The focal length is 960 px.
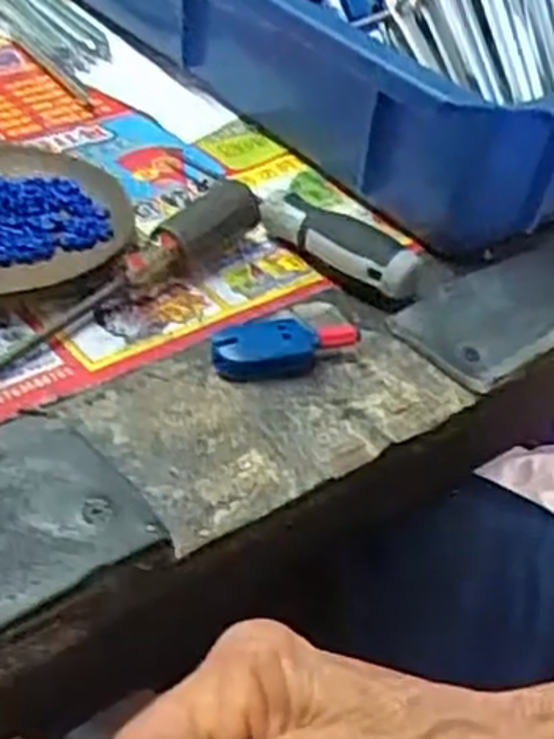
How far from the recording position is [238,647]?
0.24 metres

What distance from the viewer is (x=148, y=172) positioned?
18.78 inches

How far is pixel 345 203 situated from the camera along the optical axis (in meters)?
0.47

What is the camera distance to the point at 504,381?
0.38 meters

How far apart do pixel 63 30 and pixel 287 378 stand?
0.33 meters

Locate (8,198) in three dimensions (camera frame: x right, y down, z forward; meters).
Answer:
(-0.117, -0.074, 0.416)

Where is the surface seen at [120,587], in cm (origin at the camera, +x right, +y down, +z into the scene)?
(-4.6, 6.4, 27.5)

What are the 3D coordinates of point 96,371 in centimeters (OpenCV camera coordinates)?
(-6.7, 0.1, 35.4)

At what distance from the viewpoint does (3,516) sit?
0.908 ft

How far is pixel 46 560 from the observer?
26.7 centimetres

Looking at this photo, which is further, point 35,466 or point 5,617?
point 35,466

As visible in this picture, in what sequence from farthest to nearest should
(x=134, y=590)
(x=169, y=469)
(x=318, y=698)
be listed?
(x=169, y=469) → (x=134, y=590) → (x=318, y=698)

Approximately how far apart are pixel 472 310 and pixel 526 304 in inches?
1.01

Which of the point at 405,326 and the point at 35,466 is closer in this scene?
the point at 35,466

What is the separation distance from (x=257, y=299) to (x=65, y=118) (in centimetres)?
18.3

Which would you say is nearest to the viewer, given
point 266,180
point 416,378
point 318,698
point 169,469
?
point 318,698

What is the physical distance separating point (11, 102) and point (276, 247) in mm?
194

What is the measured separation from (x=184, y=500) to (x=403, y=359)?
0.389ft

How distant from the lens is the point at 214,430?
33.8 centimetres

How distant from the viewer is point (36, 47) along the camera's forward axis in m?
0.57

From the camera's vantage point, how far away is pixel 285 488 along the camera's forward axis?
32.0 centimetres

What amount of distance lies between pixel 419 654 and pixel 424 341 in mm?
123

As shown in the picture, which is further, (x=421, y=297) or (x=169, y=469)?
(x=421, y=297)
